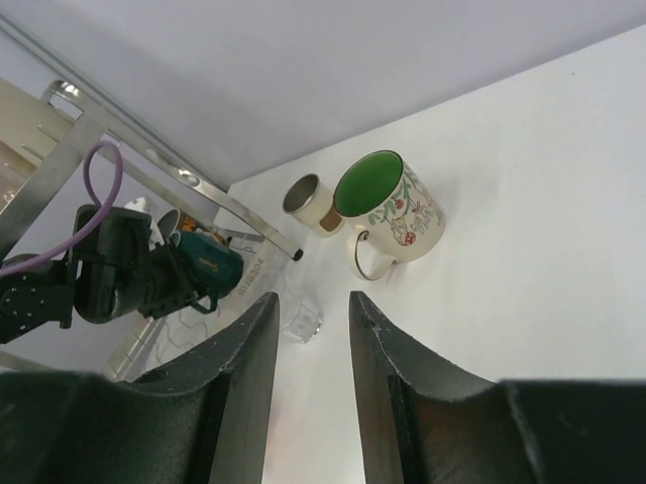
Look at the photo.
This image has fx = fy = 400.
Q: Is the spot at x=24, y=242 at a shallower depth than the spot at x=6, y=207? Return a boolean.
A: false
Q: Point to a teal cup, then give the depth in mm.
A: x=207, y=266, 575 millimetres
